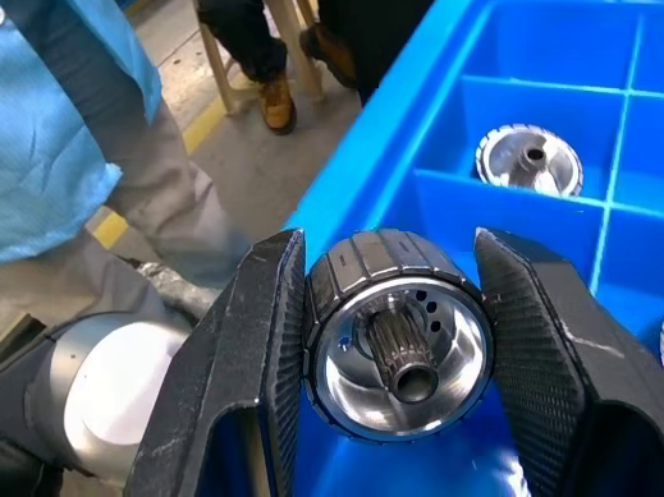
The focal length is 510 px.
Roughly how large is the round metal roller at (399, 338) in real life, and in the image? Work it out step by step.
Actual size ≈ 3.6 cm
Edge pixels: (399, 231), (399, 440)
Size in pixels = 440 - 231 = 209 px
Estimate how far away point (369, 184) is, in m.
0.144
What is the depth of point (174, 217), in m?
0.832
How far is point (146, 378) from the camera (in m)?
0.308
